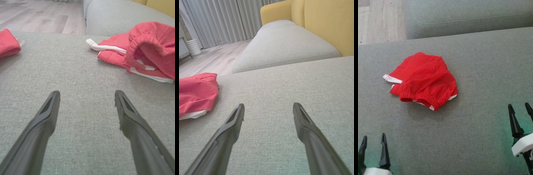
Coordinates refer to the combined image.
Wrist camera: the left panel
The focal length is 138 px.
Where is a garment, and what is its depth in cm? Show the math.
Position in the image: (157, 53)
Edges: (145, 77), (160, 23)
Apparent span = √((160 − 145)² + (77 − 23)²) = 56 px
Actual span ≈ 8.3 cm
Distance = focal length × actual span ÷ apparent span = 138 × 8.3 ÷ 56 = 20.5 cm
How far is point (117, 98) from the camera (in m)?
0.099
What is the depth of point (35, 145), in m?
0.066
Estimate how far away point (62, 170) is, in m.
0.124
